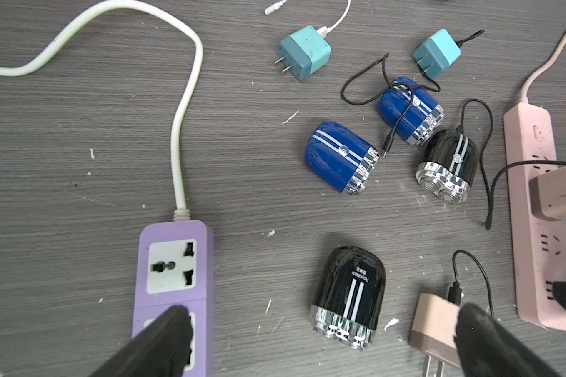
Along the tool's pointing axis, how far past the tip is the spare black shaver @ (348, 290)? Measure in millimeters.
96 mm.

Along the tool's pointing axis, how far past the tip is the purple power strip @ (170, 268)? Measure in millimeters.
91 mm.

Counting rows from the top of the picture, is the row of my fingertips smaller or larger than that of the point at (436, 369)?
Smaller.

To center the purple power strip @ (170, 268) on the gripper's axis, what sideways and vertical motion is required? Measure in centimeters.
11.1 cm to the left, 7.2 cm down.

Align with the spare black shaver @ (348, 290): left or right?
Right.

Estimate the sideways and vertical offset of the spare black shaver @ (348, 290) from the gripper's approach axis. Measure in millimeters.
24 mm to the right, 100 mm down.

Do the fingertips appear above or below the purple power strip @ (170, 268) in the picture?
Below.

